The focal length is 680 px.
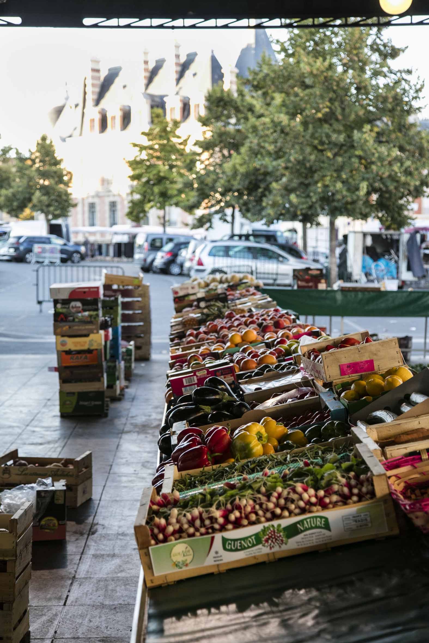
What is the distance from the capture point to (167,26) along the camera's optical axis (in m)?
9.41

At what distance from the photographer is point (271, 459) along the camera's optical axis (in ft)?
9.66

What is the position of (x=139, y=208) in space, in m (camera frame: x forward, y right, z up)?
(42.06, -4.67, 6.96)

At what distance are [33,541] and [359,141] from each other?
17359 millimetres

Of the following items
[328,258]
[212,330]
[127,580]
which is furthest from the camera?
[328,258]

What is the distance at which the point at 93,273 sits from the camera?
2848 centimetres

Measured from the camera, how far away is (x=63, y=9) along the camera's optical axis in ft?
29.8

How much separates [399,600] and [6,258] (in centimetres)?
3827

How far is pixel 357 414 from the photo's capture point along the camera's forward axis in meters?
3.25

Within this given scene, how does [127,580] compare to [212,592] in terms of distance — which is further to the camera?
[127,580]

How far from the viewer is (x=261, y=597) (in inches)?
87.4

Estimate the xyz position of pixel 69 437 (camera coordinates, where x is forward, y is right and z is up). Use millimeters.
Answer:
(7168, -1527, -1221)

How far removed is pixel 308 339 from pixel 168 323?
11152 mm

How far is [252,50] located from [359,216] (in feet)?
111

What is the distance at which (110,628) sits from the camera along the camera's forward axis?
3674 mm

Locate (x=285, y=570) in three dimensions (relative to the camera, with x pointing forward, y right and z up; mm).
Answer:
(2365, 248, -865)

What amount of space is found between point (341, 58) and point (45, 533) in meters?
18.6

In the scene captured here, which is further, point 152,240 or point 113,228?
point 113,228

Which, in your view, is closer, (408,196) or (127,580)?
(127,580)

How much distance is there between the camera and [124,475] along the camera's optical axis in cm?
605

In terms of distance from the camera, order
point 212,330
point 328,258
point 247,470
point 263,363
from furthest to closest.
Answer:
point 328,258, point 212,330, point 263,363, point 247,470

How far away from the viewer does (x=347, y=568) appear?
2334 millimetres

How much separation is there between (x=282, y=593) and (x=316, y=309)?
855cm
